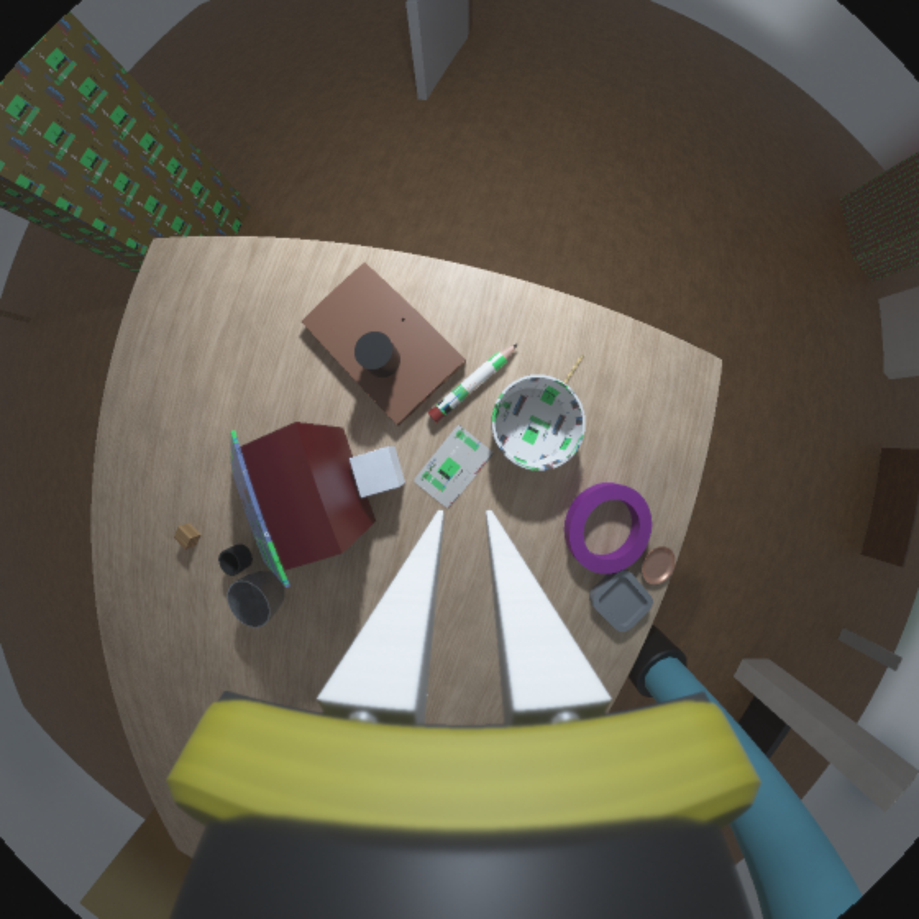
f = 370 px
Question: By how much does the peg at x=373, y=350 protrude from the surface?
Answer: 5 cm

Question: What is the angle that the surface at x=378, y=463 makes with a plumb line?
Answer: 90 degrees

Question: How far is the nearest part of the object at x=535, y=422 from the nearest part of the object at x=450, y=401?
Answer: 3 cm

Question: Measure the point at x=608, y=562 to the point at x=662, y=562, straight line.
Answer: 10 cm

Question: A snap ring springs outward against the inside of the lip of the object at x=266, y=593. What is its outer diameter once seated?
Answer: 6 cm

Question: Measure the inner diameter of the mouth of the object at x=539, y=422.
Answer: 10 cm

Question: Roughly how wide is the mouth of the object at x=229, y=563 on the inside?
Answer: 3 cm

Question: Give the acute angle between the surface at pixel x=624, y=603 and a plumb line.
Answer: 90 degrees

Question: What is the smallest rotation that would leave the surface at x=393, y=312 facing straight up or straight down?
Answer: 1 degree

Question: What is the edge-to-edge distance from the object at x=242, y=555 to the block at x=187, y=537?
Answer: 6 cm

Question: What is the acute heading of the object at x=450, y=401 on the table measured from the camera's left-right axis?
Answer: 42 degrees

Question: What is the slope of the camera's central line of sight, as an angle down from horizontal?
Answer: 87 degrees

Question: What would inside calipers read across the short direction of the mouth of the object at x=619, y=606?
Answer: 5 cm

